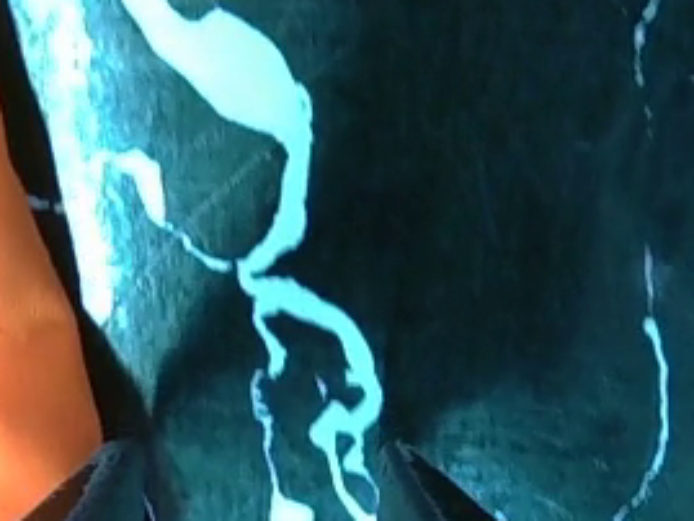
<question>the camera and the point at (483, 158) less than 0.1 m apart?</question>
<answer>no</answer>
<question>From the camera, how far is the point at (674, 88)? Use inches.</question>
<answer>Approximately 5.1 in.</answer>
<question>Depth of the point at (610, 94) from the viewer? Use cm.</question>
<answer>That's 13.0 cm.</answer>
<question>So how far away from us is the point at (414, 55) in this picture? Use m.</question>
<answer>It's roughly 0.130 m from the lens.</answer>
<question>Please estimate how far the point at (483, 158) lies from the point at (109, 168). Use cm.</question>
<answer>5.1 cm or so.</answer>
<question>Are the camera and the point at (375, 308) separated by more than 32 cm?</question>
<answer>no</answer>
